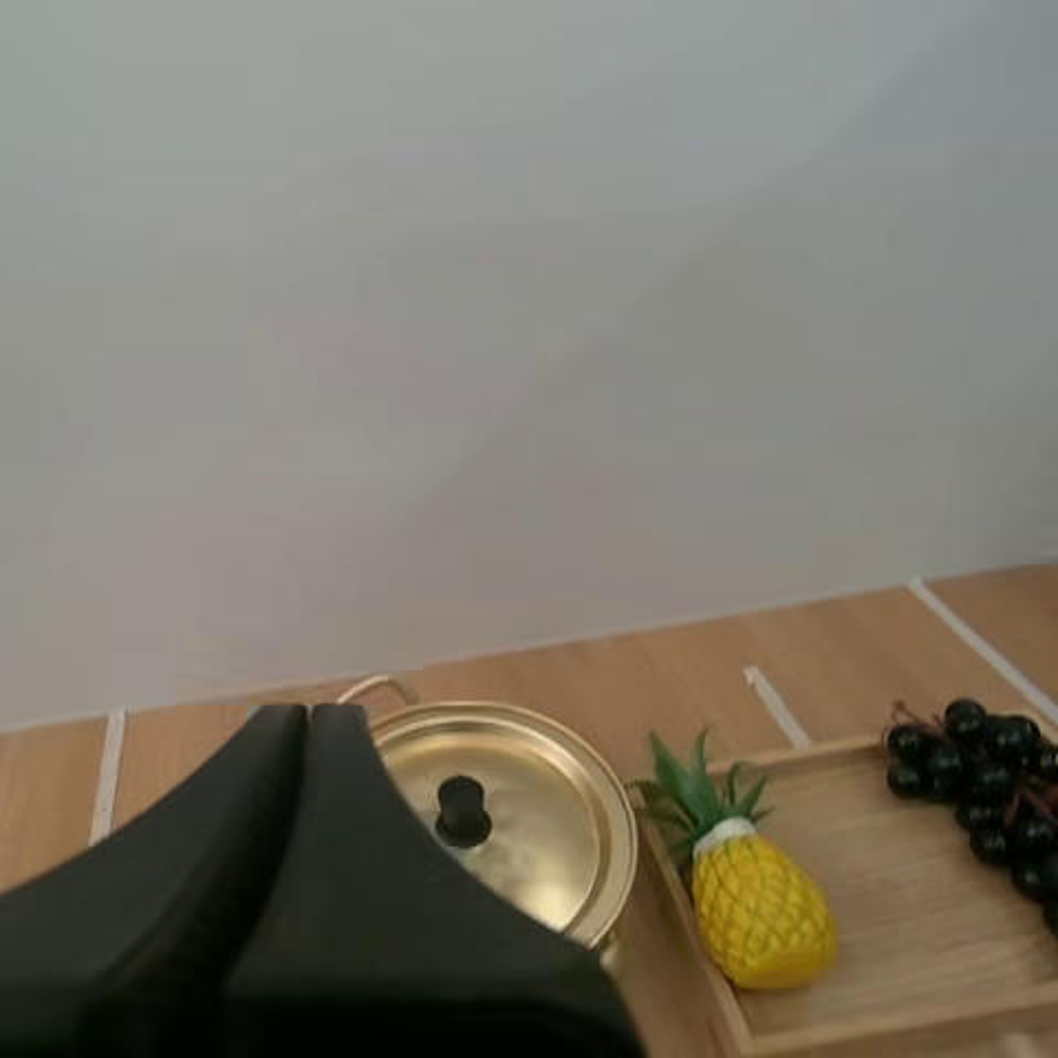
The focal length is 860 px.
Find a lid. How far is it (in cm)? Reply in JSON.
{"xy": [512, 792], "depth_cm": 44.5}
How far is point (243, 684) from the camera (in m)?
0.620
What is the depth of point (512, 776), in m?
0.455
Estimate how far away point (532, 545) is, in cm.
59.3
